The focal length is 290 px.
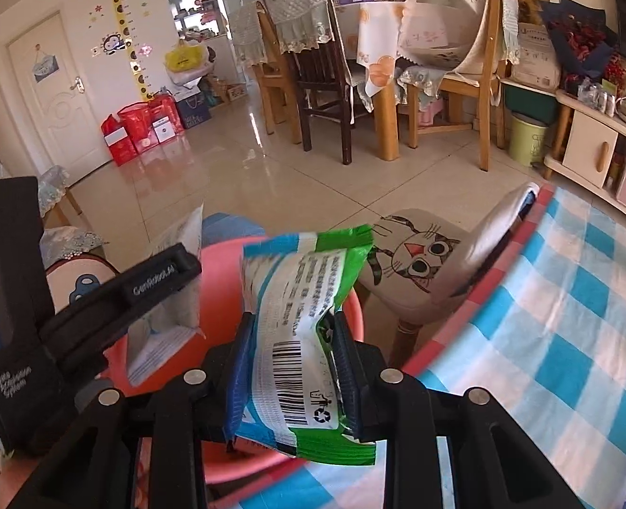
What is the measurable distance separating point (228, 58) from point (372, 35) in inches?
106.81

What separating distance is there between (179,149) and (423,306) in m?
2.365

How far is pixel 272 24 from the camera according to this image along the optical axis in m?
1.106

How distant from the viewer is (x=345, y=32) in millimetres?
965

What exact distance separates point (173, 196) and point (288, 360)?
168.7 centimetres

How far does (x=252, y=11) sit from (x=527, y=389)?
1.730 meters

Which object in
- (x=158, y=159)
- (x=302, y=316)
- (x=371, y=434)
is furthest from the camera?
(x=158, y=159)

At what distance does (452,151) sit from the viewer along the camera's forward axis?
1362 mm

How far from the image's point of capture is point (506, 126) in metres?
1.236

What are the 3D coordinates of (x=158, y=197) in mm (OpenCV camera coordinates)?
(-940, -344, 1580)

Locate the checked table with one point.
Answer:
(556,314)

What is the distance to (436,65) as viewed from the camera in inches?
42.80

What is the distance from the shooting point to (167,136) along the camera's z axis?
2420 mm

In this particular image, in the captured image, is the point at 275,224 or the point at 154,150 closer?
the point at 275,224

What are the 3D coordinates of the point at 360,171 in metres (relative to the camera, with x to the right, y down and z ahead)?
(0.225, -0.388, 1.330)

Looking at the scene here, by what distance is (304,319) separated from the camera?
110 millimetres

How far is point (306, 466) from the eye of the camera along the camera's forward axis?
0.163 metres

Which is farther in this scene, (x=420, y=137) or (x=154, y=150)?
(x=154, y=150)
